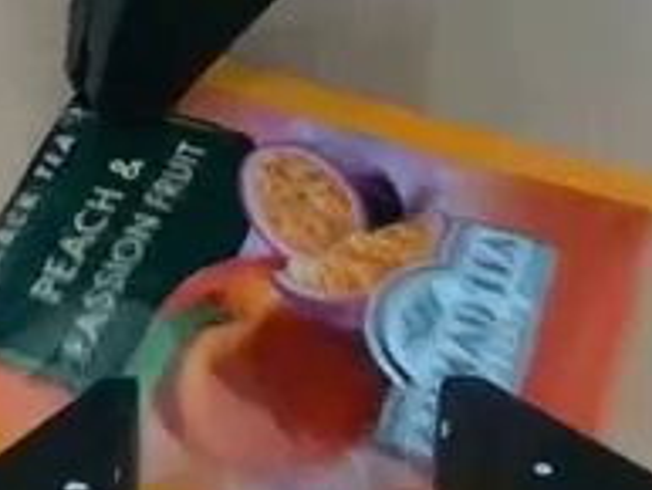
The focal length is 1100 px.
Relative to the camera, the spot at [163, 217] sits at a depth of 13.6 cm.
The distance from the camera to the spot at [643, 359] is 14.3 cm.
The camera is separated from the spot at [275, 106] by 14.8 cm.
